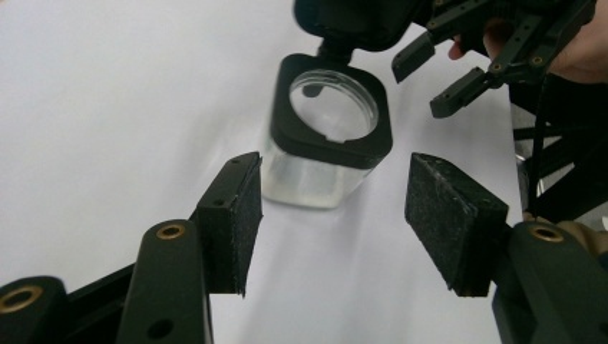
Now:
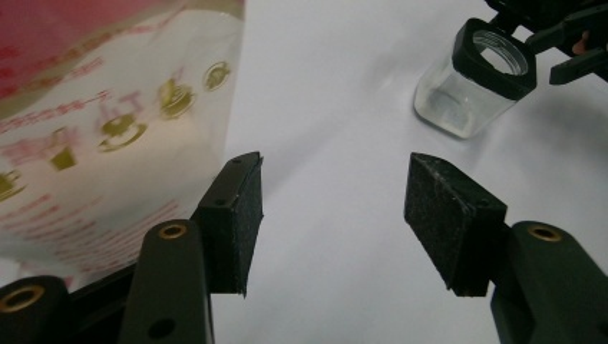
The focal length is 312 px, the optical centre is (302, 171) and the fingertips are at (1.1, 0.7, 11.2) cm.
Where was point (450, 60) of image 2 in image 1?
[273, 142]
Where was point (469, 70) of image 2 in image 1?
[300, 150]
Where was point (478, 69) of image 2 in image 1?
[309, 147]
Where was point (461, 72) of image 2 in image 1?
[291, 153]
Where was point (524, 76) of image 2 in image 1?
[370, 139]
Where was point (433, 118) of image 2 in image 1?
[284, 197]
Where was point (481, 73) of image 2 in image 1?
[314, 150]
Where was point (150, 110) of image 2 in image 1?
out of view
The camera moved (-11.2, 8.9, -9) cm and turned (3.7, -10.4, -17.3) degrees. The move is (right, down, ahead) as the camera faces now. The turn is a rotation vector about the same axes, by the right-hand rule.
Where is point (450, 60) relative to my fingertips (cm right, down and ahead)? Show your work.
In image 1: (273, 142)
Lens distortion: small
Without the rotation = (273, 142) rotated by (-3.7, 10.4, 17.3) degrees = (336, 163)
Parallax in x = 336 - 450 = -114 px
Pixels from centre = 336 - 302 = 34 px
Depth = (focal length * move right - pixels from centre * move ahead) / parallax = (312 * (-11.2) - 34 * (-9)) / (-114) = (-3494.4 - (-306)) / (-114) = -3188.4 / (-114) = 28.0 cm
Right of the camera: about 13.4 cm
Down from the camera: about -10.0 cm
Offset = (right, down, depth) - fingertips = (13.4, -10.0, 28.0) - (1.1, 0.7, 11.2) = (12.3, -10.7, 16.8) cm
Between the fingers? no
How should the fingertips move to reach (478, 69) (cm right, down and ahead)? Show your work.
In image 1: (309, 147)
Lens distortion: small
Without the rotation = (309, 147) rotated by (-3.7, 10.4, 17.3) degrees = (370, 178)
Parallax in y = 178 - 69 = 109 px
Pixels from centre = 178 - 171 = 7 px
Depth = (focal length * move down - pixels from centre * move ahead) / parallax = (312 * 8.9 - 7 * (-9)) / 109 = (2776.8 - (-63)) / 109 = 2839.8 / 109 = 26.1 cm
Right of the camera: about 14.9 cm
Down from the camera: about -8.6 cm
Offset = (right, down, depth) - fingertips = (14.9, -8.6, 26.1) - (1.1, 0.7, 11.2) = (13.8, -9.3, 14.9) cm
Between the fingers? no
